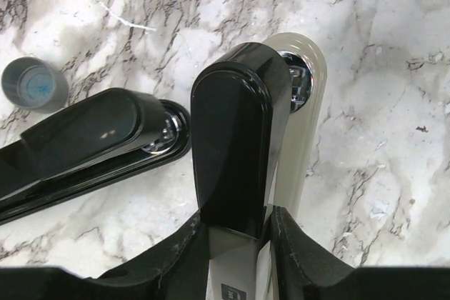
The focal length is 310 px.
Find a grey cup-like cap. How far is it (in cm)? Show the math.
Position in the image: (35, 83)
Opposite edges: (28, 109), (42, 61)
Apparent size = sqrt((42 - 28)^2 + (109 - 61)^2) = 50 px
Actual size ≈ 3.1 cm
Depth = focal length * actual size / apparent size = 310 * 3.1 / 50 = 19.2 cm
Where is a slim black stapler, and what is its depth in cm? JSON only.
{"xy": [119, 133], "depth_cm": 14.1}
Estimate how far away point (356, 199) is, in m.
0.22
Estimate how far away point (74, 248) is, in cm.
20.8
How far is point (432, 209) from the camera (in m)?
0.23
